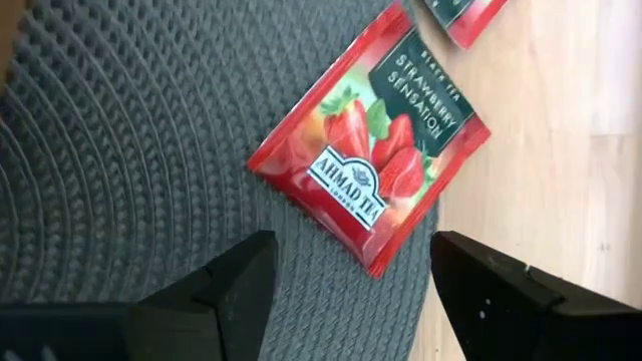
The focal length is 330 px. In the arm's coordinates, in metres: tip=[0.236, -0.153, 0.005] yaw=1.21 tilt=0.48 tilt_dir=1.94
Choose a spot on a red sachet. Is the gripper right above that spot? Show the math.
Red sachet: pixel (370, 165)
Where the gripper would land: (351, 236)
Gap right in the image: about 0.007 m
Gap up in the image: about 0.024 m
Image right, in the arm's axes = (cos(yaw), sin(yaw)) = (cos(1.21), sin(1.21)) = (0.353, 0.936)
Image up, in the arm's axes = (-sin(yaw), cos(yaw)) = (-0.936, 0.353)
Move = gap right * image right + gap up * image up = 0.007 * (0.353, 0.936) + 0.024 * (-0.936, 0.353) = (-0.020, 0.015) m
Goal = tip + move = (0.236, -0.153) + (-0.020, 0.015) = (0.216, -0.138) m
Length of the move = sqrt((-0.020)^2 + 0.015^2) = 0.025 m
Lined up (within 0.02 m)? 0.025 >= 0.02, so no
